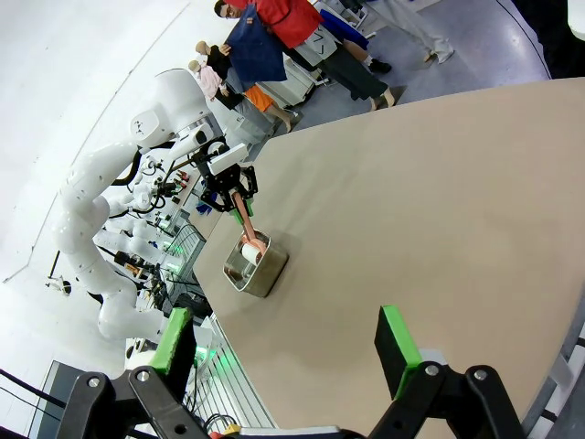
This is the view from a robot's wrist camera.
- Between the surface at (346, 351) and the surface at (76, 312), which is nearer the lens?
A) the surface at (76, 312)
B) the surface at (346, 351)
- B) the surface at (346, 351)
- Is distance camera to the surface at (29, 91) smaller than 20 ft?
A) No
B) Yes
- B) Yes
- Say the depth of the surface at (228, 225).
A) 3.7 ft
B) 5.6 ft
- A) 3.7 ft
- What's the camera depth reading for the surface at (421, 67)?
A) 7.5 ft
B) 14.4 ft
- A) 7.5 ft
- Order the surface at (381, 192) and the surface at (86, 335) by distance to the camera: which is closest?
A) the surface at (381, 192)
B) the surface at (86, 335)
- A) the surface at (381, 192)
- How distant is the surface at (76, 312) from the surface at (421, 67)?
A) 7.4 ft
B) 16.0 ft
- B) 16.0 ft
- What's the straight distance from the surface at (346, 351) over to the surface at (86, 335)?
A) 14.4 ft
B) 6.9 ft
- A) 14.4 ft
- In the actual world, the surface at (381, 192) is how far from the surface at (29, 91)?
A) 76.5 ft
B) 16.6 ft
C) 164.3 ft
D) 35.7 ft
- B) 16.6 ft
